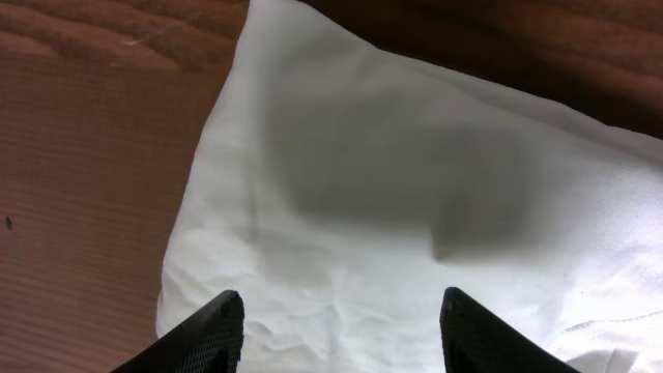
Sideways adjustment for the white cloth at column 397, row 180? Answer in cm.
2.5 cm right
